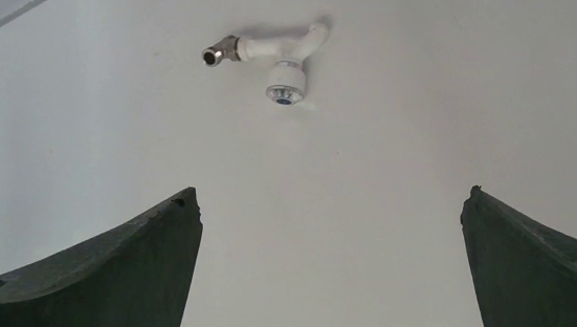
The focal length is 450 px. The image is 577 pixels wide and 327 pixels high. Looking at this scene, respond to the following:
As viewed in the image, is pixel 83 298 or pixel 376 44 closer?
pixel 83 298

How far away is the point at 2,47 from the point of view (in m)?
0.787

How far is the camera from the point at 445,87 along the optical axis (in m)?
0.394

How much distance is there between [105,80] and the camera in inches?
25.16

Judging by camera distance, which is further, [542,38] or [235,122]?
[235,122]

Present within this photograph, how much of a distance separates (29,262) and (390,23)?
1.879ft

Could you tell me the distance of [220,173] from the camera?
20.14 inches

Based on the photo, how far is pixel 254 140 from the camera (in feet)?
1.619

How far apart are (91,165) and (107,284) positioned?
577 millimetres

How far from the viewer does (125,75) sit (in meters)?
0.619

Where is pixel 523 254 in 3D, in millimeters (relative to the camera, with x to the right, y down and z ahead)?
(53, 20, 97)

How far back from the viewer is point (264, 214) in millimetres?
473

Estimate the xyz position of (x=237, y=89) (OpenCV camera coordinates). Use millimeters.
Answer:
(-56, -84, 517)

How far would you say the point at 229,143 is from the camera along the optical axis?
51.1cm

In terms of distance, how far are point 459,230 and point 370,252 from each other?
3.26 inches

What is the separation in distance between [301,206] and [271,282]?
0.264 feet

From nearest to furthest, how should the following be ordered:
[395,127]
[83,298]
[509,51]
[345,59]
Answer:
[83,298] < [509,51] < [395,127] < [345,59]

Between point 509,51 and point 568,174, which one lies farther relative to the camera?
point 509,51

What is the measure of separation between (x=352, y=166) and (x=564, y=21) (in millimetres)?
223

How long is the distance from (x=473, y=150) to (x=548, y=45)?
0.107m

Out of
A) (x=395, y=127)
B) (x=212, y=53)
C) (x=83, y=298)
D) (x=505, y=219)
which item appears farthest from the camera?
(x=212, y=53)

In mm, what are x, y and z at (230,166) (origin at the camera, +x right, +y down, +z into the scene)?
(-61, 2, 505)

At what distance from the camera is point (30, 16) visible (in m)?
0.761
